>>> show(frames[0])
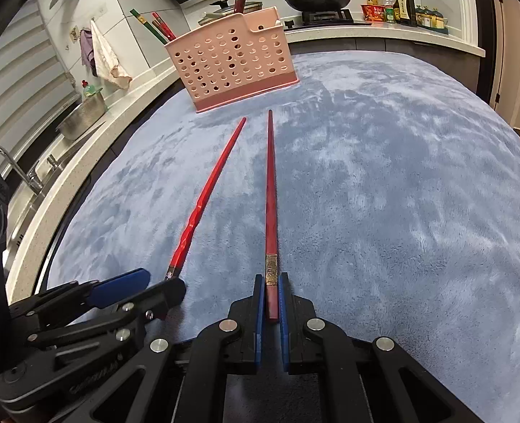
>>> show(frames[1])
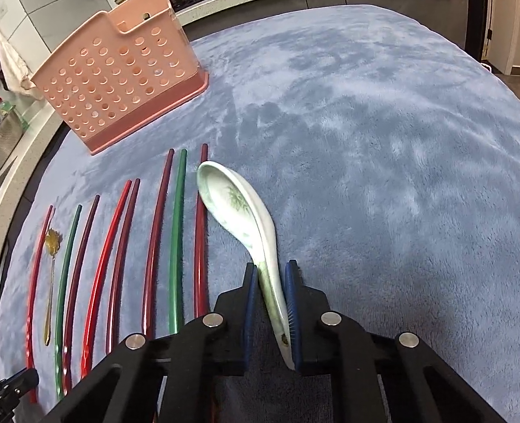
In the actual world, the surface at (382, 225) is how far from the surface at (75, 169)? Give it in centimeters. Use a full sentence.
The 3D distance between the surface at (382, 225) and the surface at (75, 169) comes to 36 centimetres.
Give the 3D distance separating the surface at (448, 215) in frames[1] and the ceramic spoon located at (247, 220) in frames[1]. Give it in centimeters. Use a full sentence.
The distance separating the surface at (448, 215) in frames[1] and the ceramic spoon located at (247, 220) in frames[1] is roughly 11 centimetres.
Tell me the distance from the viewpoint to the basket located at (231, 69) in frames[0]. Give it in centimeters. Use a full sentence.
The basket located at (231, 69) in frames[0] appears at a camera distance of 30 centimetres.
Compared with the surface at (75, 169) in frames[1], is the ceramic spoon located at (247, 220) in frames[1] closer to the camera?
Yes
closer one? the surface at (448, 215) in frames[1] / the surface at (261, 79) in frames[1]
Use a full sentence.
Between the surface at (448, 215) in frames[1] and the surface at (261, 79) in frames[1], the one more in the foreground is the surface at (448, 215) in frames[1].
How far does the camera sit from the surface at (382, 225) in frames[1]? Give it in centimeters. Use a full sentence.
From where the picture was taken, the surface at (382, 225) in frames[1] is about 11 centimetres away.
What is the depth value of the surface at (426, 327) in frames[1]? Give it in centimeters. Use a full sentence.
Measured from the camera, the surface at (426, 327) in frames[1] is 8 centimetres away.
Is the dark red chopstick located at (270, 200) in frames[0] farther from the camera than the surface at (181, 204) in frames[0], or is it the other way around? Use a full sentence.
Depth comparison of the dark red chopstick located at (270, 200) in frames[0] and the surface at (181, 204) in frames[0]: the farther is the surface at (181, 204) in frames[0].
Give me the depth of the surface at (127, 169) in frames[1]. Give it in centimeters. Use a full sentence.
The distance from the camera to the surface at (127, 169) in frames[1] is 22 centimetres.
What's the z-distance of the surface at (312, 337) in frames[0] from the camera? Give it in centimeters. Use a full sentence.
The distance between the camera and the surface at (312, 337) in frames[0] comes out to 7 centimetres.
